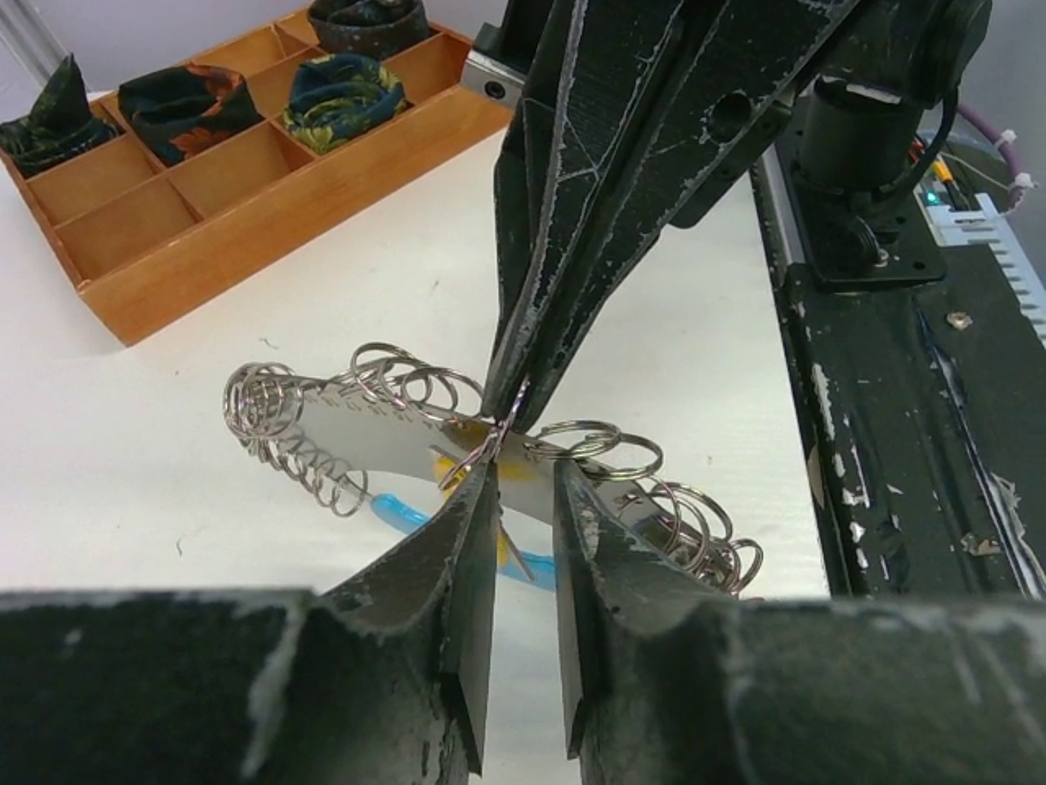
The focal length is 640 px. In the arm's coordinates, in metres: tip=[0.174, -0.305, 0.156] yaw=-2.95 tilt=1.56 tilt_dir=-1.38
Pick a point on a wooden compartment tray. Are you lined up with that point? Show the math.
Wooden compartment tray: at (252, 213)
Going straight down, the gripper lands at: (526, 484)
Error right in the image ≈ -0.198 m
Error up in the image ≈ 0.275 m
Image right, in the arm's axes = (cos(yaw), sin(yaw)) = (cos(-2.95), sin(-2.95)) = (-0.982, -0.190)
Image up, in the arm's axes = (-sin(yaw), cos(yaw)) = (0.190, -0.982)
Move = error right × image right + error up × image up = -0.198 × (-0.982, -0.190) + 0.275 × (0.190, -0.982) = (0.247, -0.232) m
Goal = tip + move = (0.174, -0.305) + (0.247, -0.232) = (0.421, -0.537) m
Length of the move = √(0.247² + (-0.232)²) = 0.339 m
Lined up (within 0.02 m)? 0.339 ≥ 0.02, so no
